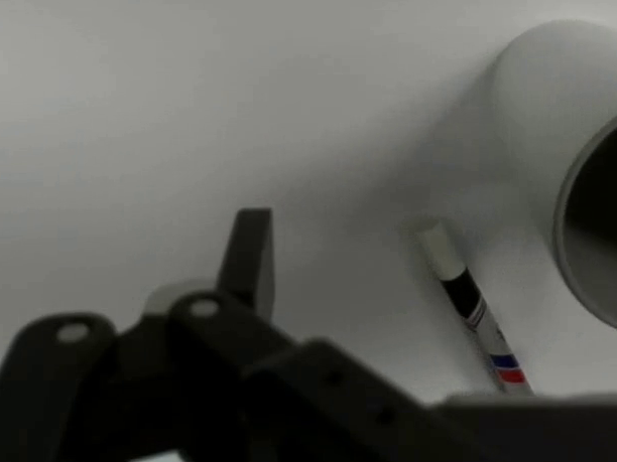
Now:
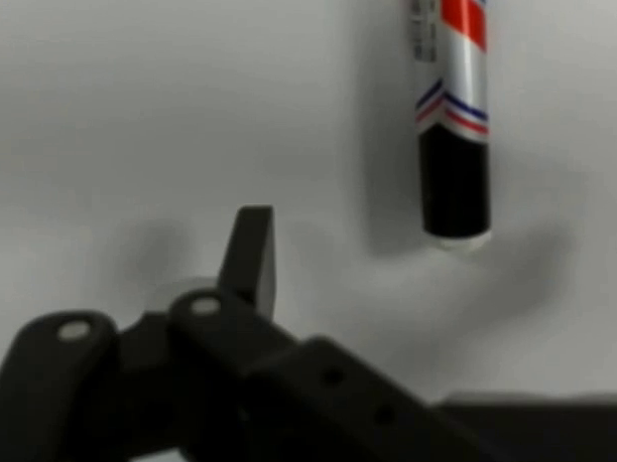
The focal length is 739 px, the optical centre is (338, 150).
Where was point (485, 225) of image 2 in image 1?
hidden
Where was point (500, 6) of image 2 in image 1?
[524, 347]
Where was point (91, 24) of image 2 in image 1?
hidden
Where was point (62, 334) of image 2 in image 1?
on the gripper
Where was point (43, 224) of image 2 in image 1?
out of view
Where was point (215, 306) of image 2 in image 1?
on the gripper
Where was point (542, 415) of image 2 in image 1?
on the gripper
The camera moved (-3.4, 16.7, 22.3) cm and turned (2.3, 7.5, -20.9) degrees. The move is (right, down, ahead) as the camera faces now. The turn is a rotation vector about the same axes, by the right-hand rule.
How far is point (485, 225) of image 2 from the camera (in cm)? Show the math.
Match in image 1: hidden, so can't triangulate
Depth ≈ 16.5 cm
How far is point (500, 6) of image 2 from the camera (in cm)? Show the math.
Match in image 1: (524, 347)
Lens distortion: small
Corrected for the turn = (524, 347) rotated by (-2.3, -7.5, 20.9) degrees = (341, 411)
Disparity in y = 411 - 6 = 405 px
Pixels from centre = 411 - 150 = 261 px
Depth = (focal length * move down - pixels from centre * move ahead) / disparity = (739 * 16.7 - 261 * 22.3) / 405 = (12341.3 - 5820.3) / 405 = 6521 / 405 = 16.1 cm
